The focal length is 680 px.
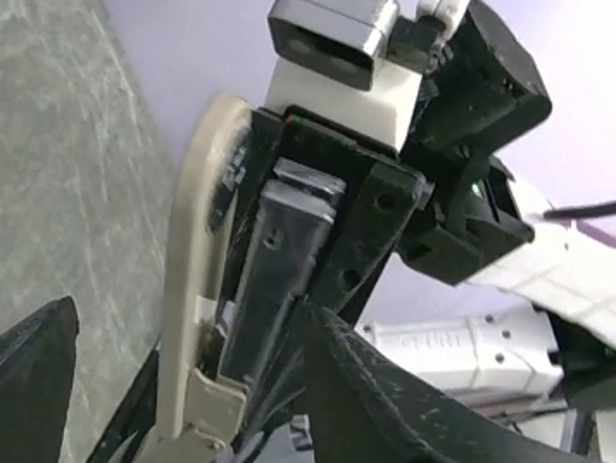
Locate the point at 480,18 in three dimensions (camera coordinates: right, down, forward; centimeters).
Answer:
(7.5, -9.3, 30.9)

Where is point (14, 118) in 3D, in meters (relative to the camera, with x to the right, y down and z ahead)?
(-0.230, -0.089, 0.507)

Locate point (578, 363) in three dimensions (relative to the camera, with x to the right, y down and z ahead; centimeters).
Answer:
(20.5, 10.1, 54.6)

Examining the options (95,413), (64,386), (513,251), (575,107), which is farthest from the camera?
(575,107)

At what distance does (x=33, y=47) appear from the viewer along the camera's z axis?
56.4 cm

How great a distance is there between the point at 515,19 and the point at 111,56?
425mm

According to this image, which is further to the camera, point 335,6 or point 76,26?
point 76,26

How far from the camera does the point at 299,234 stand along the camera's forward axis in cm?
26.1

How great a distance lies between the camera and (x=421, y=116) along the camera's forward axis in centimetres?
32.7

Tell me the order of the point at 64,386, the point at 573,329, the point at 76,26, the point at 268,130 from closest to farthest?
the point at 64,386, the point at 268,130, the point at 573,329, the point at 76,26

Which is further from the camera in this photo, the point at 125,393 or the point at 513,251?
the point at 125,393

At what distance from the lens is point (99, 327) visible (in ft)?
1.790

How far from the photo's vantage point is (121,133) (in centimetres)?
68.5

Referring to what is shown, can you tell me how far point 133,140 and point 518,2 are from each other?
421mm

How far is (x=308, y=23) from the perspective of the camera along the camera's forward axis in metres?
0.232

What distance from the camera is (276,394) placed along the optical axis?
265 mm

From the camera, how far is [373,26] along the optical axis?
9.09 inches

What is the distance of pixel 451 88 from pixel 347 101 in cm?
7.1

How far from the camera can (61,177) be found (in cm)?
55.1

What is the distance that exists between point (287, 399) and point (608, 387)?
355 millimetres

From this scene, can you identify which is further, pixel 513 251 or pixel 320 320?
pixel 513 251

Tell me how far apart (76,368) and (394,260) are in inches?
18.20

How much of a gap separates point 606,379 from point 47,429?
0.498 meters
